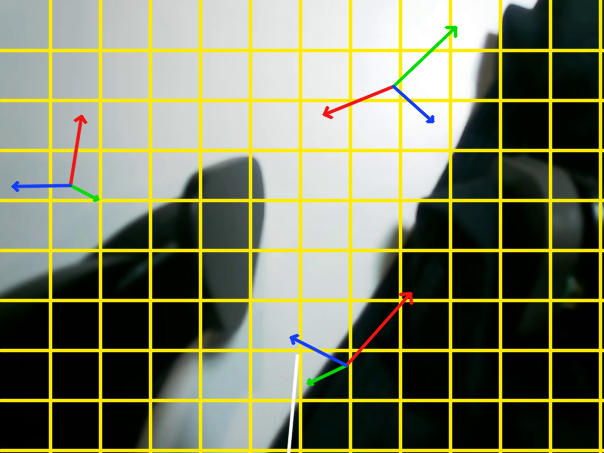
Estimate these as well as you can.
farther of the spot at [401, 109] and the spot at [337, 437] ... the spot at [401, 109]
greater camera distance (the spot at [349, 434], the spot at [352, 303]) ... the spot at [352, 303]
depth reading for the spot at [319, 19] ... 13.5 cm
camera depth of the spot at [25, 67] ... 14.7 cm
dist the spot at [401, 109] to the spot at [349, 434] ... 9.5 cm
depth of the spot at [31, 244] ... 14.3 cm
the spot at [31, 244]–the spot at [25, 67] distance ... 5.6 cm
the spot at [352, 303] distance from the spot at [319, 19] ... 9.2 cm
